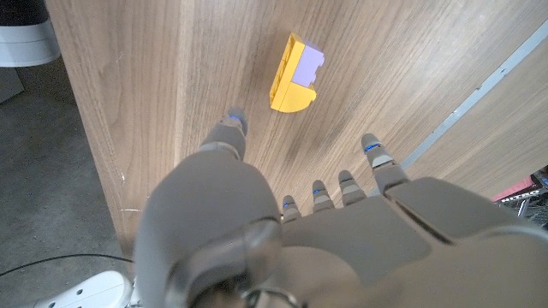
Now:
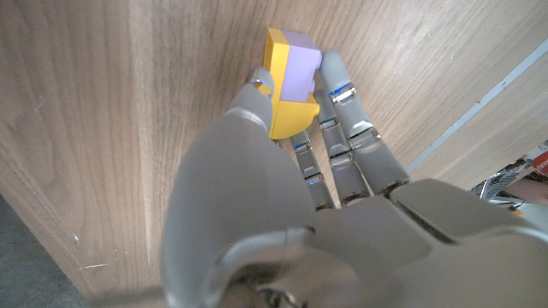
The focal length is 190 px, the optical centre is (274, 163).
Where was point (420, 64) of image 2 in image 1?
[408, 45]
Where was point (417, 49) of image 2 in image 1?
[402, 30]
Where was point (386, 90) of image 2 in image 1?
[377, 67]
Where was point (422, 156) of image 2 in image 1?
[425, 144]
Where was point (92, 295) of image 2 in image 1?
[125, 242]
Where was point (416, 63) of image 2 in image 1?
[403, 44]
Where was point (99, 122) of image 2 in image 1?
[153, 75]
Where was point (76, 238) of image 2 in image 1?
[123, 177]
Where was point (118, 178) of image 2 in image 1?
[159, 125]
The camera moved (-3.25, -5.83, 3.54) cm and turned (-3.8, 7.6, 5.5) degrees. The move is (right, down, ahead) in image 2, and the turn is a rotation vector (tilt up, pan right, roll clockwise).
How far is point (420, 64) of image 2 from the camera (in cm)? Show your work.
Same point in image 1: (408, 45)
Lens distortion: small, but non-square pixels can throw off triangulation
Estimated depth ≈ 17.7 cm
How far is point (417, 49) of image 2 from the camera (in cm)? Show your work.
Same point in image 1: (402, 30)
Lens distortion: small, but non-square pixels can throw off triangulation
Estimated depth ≈ 16.5 cm
